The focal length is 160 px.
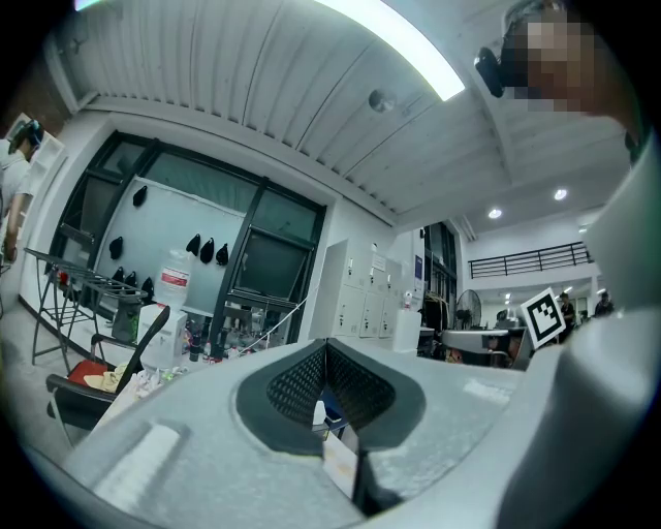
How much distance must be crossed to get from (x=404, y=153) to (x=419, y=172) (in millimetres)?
355

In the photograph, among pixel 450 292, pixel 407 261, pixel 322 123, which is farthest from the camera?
pixel 450 292

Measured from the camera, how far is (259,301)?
1.676 meters

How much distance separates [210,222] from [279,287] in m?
1.200

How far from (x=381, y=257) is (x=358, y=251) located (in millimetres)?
346

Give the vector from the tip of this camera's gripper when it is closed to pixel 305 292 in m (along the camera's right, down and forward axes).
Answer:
(-0.292, 0.337, 1.842)

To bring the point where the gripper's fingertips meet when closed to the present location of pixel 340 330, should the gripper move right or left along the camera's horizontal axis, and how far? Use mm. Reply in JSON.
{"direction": "right", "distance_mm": 105}

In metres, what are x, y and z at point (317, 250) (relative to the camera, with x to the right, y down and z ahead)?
(-0.134, -0.159, 2.091)

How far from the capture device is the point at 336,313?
52.20 inches

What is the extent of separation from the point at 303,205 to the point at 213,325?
6.442ft

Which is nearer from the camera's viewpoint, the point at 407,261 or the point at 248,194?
the point at 248,194

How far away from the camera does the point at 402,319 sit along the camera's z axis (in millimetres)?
1745

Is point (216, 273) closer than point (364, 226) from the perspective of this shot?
Yes

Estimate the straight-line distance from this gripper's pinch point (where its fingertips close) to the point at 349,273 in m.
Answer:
1.359

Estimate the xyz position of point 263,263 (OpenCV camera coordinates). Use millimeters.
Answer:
(-822, 22, 1935)

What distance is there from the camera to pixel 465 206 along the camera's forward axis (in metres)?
1.646

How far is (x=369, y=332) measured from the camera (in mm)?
1477

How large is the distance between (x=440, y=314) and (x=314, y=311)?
8.933 ft

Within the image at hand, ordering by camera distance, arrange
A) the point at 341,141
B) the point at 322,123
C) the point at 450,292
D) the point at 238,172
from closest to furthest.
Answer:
the point at 322,123 < the point at 341,141 < the point at 238,172 < the point at 450,292

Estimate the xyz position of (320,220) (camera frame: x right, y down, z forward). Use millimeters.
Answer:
(-103, -629, 2299)

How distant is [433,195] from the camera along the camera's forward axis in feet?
6.454

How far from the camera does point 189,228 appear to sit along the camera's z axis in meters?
1.416

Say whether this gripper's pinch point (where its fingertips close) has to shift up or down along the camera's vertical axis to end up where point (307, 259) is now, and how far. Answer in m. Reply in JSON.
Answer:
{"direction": "up", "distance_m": 0.087}

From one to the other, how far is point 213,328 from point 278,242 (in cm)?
125.8

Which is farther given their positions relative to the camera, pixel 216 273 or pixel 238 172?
pixel 238 172

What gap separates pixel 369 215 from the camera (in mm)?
2395

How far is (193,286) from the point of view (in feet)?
4.564
